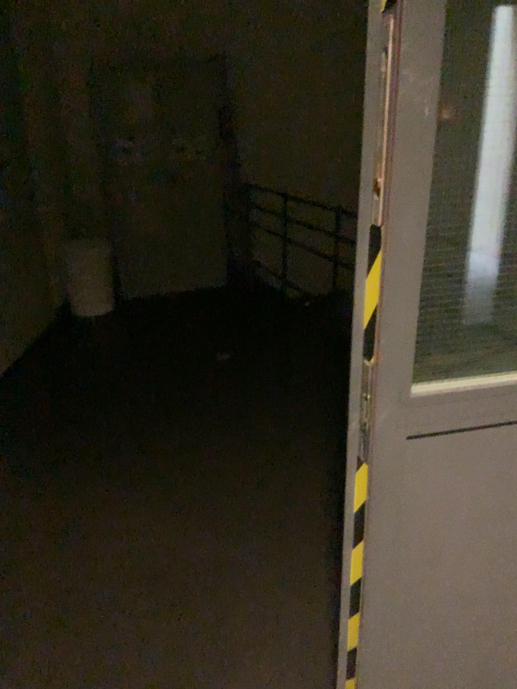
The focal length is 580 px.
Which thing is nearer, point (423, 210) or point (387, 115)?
point (387, 115)

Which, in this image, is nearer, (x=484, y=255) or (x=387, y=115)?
(x=387, y=115)

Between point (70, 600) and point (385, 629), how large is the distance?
119 cm

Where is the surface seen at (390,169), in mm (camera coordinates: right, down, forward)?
(195, -246, 854)

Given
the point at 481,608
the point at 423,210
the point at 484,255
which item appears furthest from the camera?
the point at 481,608

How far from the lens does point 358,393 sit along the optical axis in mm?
1026

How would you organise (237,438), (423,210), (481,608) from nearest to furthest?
1. (423,210)
2. (481,608)
3. (237,438)

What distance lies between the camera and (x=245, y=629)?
5.97 feet

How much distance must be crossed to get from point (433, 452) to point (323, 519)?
139cm

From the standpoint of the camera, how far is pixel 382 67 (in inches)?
32.2

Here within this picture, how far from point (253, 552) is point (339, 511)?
113 cm

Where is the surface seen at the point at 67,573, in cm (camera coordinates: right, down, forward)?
(-67, 84, 206)

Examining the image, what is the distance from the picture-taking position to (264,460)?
272cm

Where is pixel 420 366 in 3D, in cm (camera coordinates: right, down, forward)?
(29, 5, 102)

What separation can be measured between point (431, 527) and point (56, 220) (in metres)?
4.52

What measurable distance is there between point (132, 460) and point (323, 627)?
127 centimetres

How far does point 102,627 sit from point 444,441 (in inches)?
53.0

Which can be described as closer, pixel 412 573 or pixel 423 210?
pixel 423 210

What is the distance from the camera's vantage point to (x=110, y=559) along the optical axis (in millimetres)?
2121

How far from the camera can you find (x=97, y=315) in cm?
475

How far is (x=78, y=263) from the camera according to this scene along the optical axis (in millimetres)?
4656

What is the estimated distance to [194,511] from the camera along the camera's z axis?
7.82 feet

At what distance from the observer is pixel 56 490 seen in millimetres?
2537
